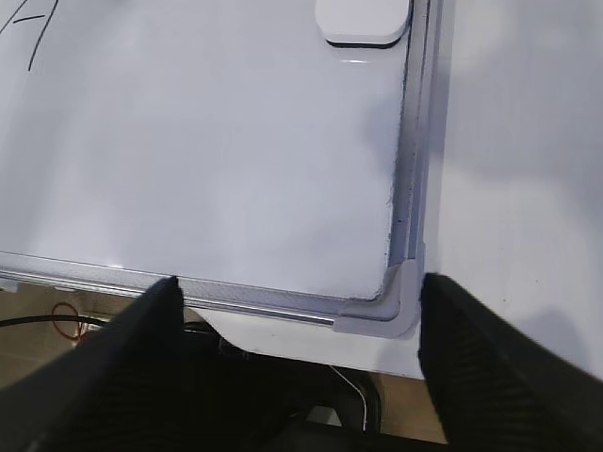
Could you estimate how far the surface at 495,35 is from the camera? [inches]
12.7 in.

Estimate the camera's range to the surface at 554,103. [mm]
Approximately 305 mm.

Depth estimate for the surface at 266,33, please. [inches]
It's roughly 14.0 in from the lens.

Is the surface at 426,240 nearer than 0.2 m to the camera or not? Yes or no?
No

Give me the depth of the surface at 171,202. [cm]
Maybe 33.8 cm.

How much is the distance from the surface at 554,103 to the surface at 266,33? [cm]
Straight line: 21.0 cm.

